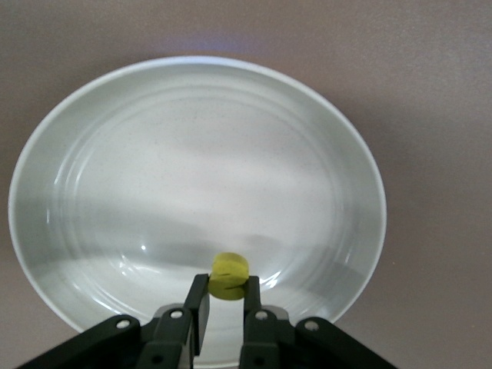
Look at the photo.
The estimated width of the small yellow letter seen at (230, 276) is 2 centimeters.
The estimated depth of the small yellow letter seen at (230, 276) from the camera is 15 centimeters.
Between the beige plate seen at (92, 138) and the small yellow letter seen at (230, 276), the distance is 10 centimeters.
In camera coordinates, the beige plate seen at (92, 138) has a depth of 15 centimeters.
